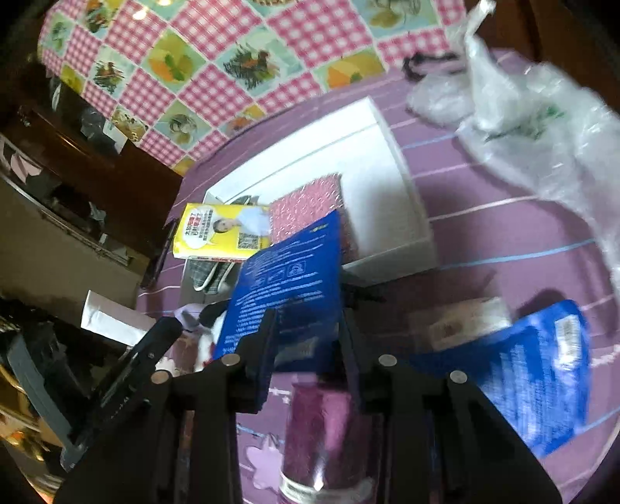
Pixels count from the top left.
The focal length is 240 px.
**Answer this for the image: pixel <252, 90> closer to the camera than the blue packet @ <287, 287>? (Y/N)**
N

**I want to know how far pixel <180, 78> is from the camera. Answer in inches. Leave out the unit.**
12.3

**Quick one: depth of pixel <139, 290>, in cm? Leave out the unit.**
46.5

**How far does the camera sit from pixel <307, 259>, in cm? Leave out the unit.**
15.3

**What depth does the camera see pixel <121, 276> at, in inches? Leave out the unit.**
80.8

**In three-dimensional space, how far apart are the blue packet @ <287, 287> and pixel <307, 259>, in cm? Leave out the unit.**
2.2

